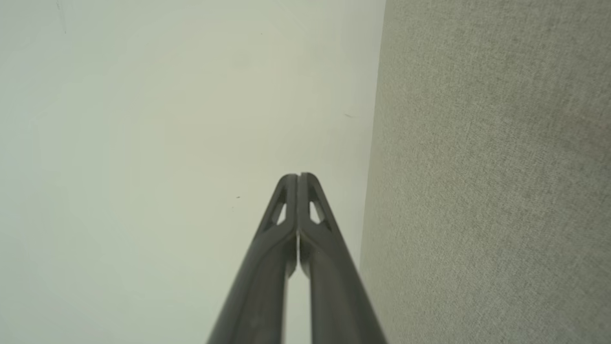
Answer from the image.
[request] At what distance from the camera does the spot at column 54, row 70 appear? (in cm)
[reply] 57.1 cm
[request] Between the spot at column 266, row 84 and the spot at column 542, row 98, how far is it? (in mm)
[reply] 504 mm
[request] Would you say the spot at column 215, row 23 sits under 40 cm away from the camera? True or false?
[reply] false
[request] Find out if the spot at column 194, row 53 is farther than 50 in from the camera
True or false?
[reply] false
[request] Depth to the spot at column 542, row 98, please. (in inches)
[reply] 6.0 in
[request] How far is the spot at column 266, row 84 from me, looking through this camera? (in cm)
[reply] 60.2 cm
